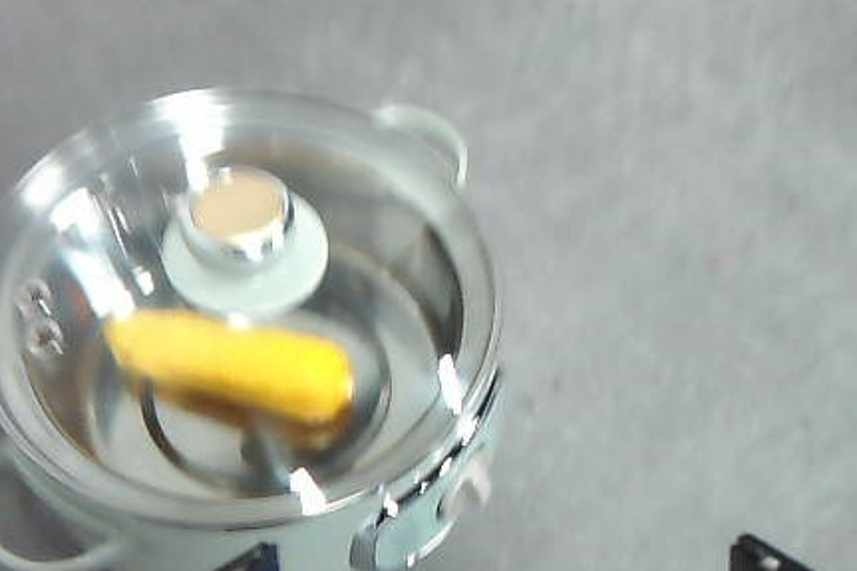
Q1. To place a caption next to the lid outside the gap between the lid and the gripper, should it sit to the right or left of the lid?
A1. Left.

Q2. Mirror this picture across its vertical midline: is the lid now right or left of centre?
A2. Right.

